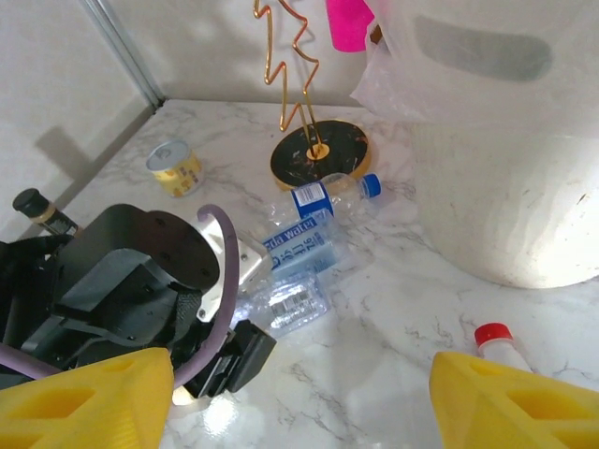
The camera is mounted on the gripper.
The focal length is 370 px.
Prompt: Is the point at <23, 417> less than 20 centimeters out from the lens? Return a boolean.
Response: true

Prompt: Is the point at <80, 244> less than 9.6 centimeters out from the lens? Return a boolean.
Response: false

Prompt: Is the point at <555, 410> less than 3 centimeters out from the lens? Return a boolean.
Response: false

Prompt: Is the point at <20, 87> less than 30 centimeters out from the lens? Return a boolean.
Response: false

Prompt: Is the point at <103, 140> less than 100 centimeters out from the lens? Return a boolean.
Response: true

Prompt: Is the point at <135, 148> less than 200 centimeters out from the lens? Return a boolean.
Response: true

